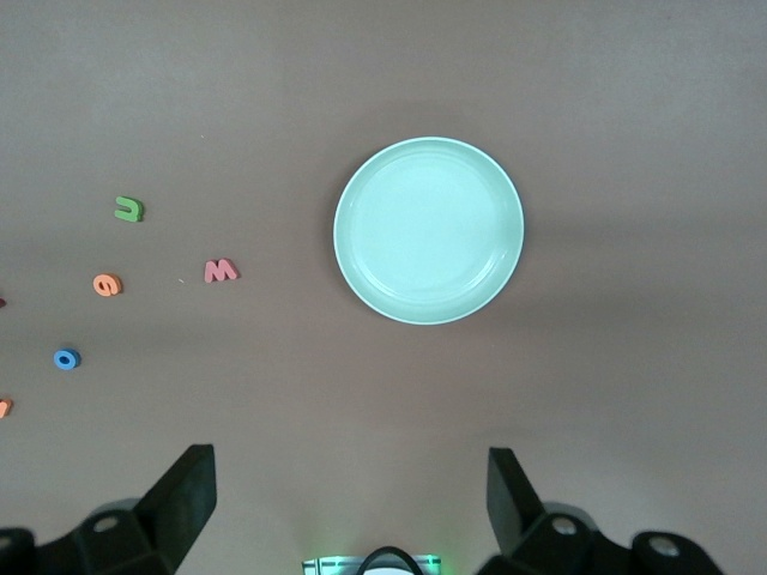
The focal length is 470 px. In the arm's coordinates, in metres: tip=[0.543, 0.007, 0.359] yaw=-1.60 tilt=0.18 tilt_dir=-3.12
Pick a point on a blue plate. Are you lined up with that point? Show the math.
Blue plate: pixel (429, 227)
Going straight down, the gripper lands at: (369, 247)
Offset right in the picture ~ 0.065 m
Offset up in the picture ~ 0.021 m
Picture right, in the arm's axes = (cos(yaw), sin(yaw)) = (cos(-1.60), sin(-1.60)) = (-0.029, -1.000)
Picture up, in the arm's axes = (-sin(yaw), cos(yaw)) = (1.000, -0.029)
Move = offset right * picture right + offset up * picture up = 0.065 * (-0.029, -1.000) + 0.021 * (1.000, -0.029) = (0.019, -0.066) m
Goal = tip + move = (0.543, 0.007) + (0.019, -0.066) = (0.562, -0.059) m
Distance to move = sqrt(0.019**2 + (-0.066)**2) = 0.069 m
Lined up (within 0.02 m)? 0.069 >= 0.02, so no
